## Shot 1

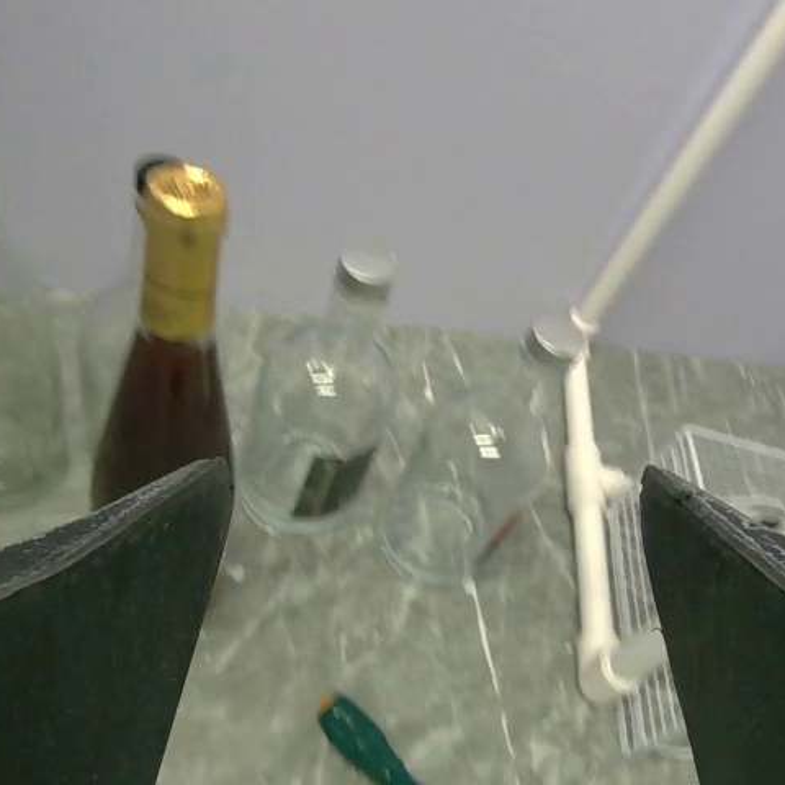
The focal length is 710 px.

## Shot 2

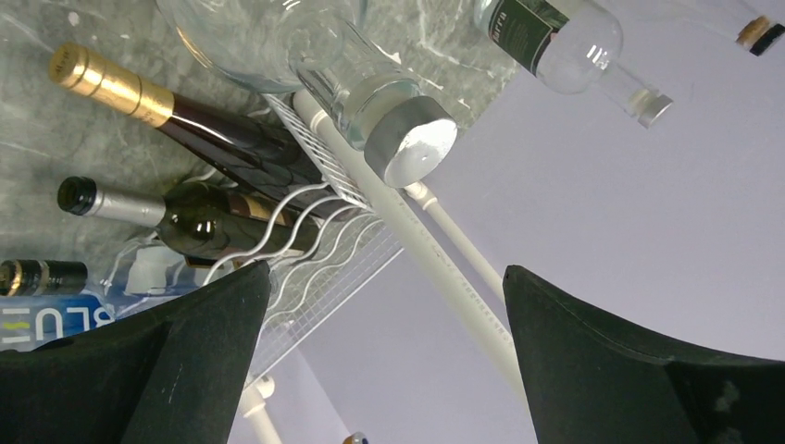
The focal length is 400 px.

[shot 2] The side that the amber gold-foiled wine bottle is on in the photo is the left.
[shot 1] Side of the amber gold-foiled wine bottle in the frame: left.
